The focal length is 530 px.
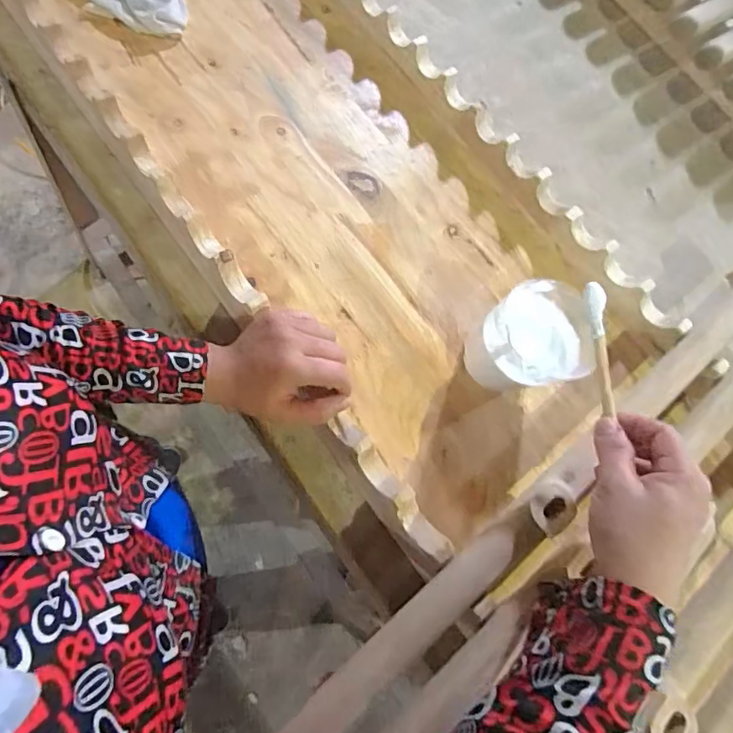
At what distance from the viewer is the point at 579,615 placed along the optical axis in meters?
0.354

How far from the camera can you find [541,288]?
48.0cm

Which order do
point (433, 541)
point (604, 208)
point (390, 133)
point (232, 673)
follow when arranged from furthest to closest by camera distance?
1. point (232, 673)
2. point (604, 208)
3. point (390, 133)
4. point (433, 541)

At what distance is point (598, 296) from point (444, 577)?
9.38 inches

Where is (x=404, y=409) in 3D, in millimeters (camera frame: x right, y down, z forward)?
(29, 36, 506)

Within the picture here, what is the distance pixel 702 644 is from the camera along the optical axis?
47.1 cm

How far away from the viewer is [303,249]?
0.518m

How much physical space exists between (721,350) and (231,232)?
48.7cm

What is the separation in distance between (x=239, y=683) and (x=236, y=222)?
116.7 cm

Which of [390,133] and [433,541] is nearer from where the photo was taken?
[433,541]

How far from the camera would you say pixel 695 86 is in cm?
77.3

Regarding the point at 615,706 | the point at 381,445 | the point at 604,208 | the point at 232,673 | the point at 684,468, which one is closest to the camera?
the point at 615,706

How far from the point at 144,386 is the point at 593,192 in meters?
0.571

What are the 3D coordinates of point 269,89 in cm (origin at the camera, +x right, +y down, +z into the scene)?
(-11.2, -31.3, 55.3)

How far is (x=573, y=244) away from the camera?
0.580m

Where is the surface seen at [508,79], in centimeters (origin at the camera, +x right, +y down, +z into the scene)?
(17.7, -37.7, 68.6)

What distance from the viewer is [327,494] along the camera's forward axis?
1.619ft

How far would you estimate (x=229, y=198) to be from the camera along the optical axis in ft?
1.662

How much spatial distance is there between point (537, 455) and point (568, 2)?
65.4 cm

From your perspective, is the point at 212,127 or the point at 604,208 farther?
the point at 604,208

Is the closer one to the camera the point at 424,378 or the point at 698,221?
the point at 424,378

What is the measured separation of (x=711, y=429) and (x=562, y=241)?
221mm

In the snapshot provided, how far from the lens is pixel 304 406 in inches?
16.50
